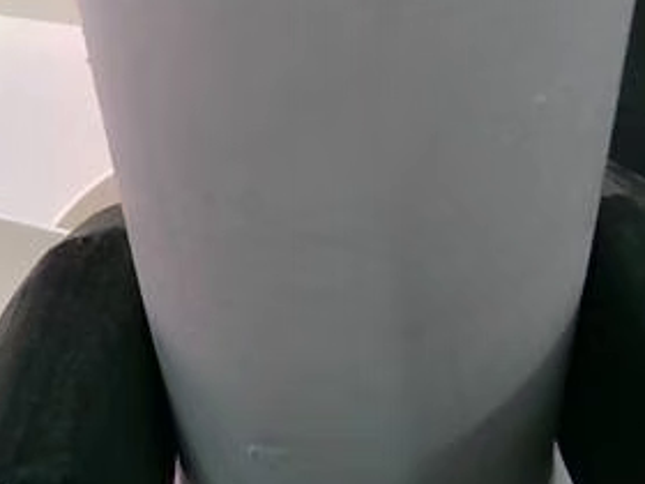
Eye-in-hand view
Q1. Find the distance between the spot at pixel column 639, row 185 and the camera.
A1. 7.7 cm

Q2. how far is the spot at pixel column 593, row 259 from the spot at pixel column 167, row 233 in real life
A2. 3.2 cm

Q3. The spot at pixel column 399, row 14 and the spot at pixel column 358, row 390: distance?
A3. 2.6 cm

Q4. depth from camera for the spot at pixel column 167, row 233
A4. 6.2 cm

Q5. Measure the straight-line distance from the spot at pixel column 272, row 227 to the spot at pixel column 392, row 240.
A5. 0.7 cm

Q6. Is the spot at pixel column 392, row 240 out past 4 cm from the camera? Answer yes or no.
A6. Yes

